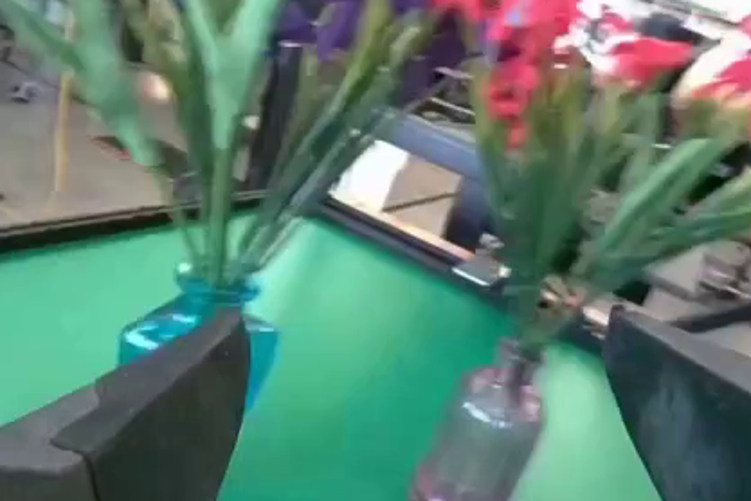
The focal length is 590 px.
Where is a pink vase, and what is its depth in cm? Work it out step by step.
Position in the image: (472, 467)
Edges: (443, 424), (525, 465)
Apparent span = √((525 - 443)² + (465 - 424)²) = 92 px
True span ≈ 5.6 cm
Distance from the camera = focal length × true span / apparent span = 590 × 5.6 / 92 = 35.9 cm
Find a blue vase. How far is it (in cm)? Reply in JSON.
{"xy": [171, 319], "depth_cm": 31.7}
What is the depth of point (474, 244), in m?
1.079
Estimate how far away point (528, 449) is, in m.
0.347
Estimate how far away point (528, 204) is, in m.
0.320
